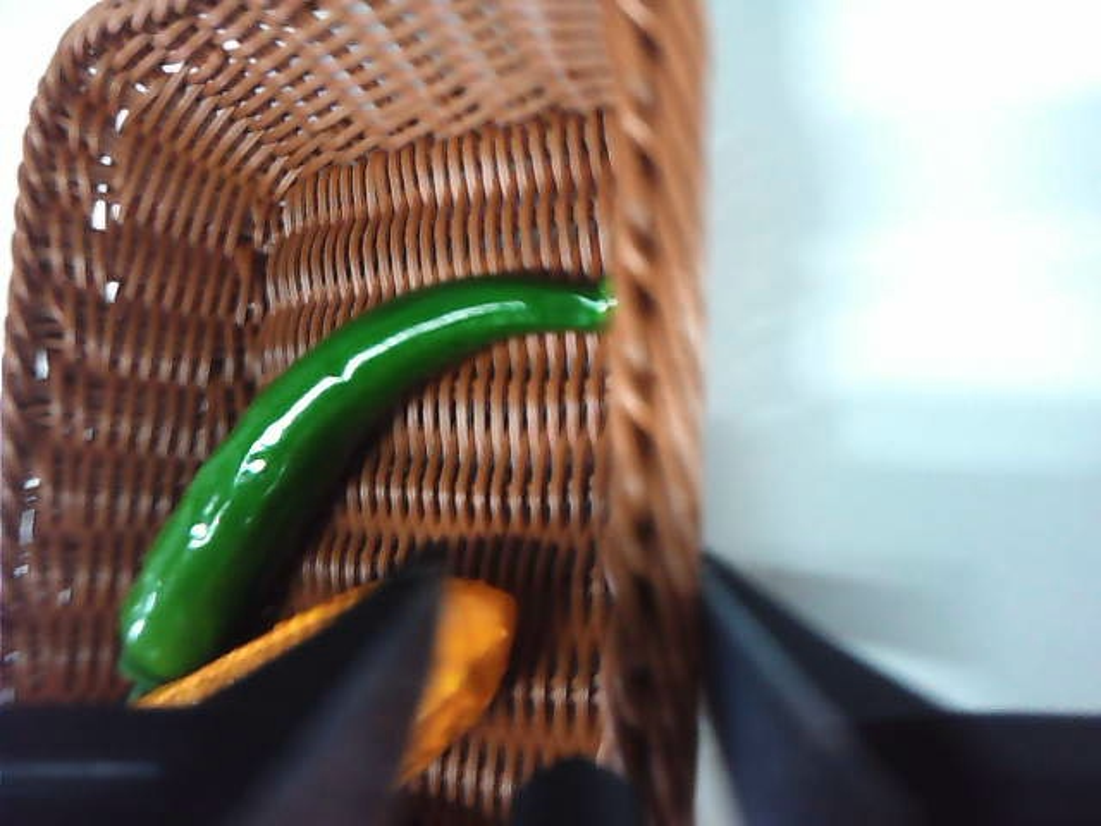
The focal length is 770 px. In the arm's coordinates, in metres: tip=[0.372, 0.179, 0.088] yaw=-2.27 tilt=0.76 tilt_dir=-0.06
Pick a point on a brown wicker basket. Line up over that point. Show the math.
Brown wicker basket: at (250, 171)
Going straight down, the gripper lands at: (703, 594)
Offset right in the image ≈ -0.128 m
Offset up in the image ≈ 0.123 m
Image right, in the arm's axes = (cos(yaw), sin(yaw)) = (cos(-2.27), sin(-2.27)) = (-0.644, -0.765)
Image up, in the arm's axes = (-sin(yaw), cos(yaw)) = (0.765, -0.644)
Move = offset right × image right + offset up × image up = -0.128 × (-0.644, -0.765) + 0.123 × (0.765, -0.644) = (0.177, 0.019) m
Goal = tip + move = (0.372, 0.179) + (0.177, 0.019) = (0.549, 0.198) m
Distance to move = √(0.177² + 0.019²) = 0.178 m
Already lined up (within 0.02 m)? 0.178 ≥ 0.02, so no
